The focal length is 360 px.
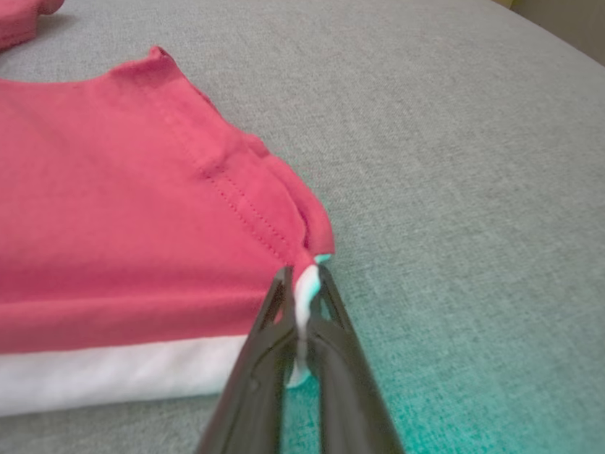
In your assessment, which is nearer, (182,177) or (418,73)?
(182,177)

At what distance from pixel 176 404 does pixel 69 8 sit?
25.6 cm

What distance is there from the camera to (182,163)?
0.13 metres

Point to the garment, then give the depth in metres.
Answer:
(51,205), 0.110 metres

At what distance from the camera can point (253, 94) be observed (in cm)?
16.7

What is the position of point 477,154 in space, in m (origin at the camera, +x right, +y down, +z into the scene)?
(0.072, -0.030, 0.149)

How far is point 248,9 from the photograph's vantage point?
237mm

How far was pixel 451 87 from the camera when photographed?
7.18 inches

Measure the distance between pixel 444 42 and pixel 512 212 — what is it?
5.42 inches

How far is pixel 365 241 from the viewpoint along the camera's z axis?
120mm

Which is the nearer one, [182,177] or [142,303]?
[142,303]

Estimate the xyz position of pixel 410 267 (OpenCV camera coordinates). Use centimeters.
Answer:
(3.5, 1.3, 11.5)

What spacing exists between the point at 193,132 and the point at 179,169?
1.9cm

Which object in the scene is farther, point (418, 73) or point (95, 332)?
point (418, 73)

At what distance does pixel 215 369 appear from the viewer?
87 millimetres

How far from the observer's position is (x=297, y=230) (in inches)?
4.24

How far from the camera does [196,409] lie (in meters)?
0.08
